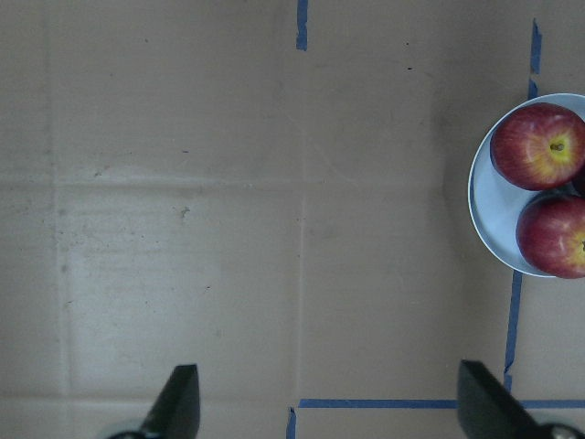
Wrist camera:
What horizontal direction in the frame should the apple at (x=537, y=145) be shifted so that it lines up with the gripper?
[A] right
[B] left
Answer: B
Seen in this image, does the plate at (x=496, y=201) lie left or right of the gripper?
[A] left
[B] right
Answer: B
